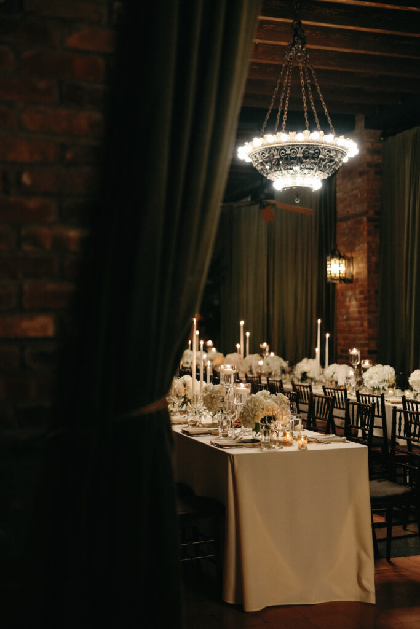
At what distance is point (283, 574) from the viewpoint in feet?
10.6

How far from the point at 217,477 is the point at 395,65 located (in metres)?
5.25

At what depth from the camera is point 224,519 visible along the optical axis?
10.8ft

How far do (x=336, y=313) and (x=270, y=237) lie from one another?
3089 mm

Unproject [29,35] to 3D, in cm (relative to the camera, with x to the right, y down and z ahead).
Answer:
(-42, -65, 153)

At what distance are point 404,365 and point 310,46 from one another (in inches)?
156

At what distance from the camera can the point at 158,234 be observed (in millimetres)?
1516

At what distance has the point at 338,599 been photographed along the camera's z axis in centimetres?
331

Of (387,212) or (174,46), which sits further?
(387,212)

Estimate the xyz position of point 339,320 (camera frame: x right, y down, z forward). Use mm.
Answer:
(1832, 82, 9250)

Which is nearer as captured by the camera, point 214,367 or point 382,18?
point 382,18

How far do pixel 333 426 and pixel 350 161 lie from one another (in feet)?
15.5

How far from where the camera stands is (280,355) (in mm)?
11539

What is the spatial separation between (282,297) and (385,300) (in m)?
3.27

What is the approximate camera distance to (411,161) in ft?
26.4

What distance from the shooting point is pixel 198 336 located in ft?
48.1

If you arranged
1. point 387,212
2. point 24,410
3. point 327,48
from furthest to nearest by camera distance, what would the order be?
point 387,212 → point 327,48 → point 24,410

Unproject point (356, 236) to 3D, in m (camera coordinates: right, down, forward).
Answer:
(1.98, -1.05, 8.87)

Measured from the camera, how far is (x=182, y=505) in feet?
11.1

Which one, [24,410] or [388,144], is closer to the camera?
[24,410]

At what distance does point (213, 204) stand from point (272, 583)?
7.54ft

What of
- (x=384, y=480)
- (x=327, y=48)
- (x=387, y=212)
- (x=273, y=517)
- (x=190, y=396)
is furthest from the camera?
(x=387, y=212)

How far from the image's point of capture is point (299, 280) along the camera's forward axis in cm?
1087
